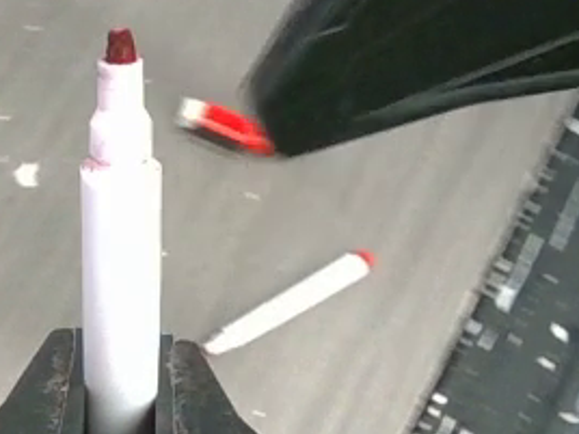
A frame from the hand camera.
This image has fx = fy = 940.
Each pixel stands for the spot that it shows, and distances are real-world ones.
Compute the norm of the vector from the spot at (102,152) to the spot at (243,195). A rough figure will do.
308 millimetres
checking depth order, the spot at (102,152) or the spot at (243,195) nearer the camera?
the spot at (102,152)
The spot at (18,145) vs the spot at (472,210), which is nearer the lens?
the spot at (18,145)
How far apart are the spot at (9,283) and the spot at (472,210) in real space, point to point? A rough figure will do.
209 millimetres
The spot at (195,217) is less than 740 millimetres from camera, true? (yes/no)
yes
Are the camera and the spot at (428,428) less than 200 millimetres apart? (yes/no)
no
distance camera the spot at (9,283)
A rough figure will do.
361 millimetres
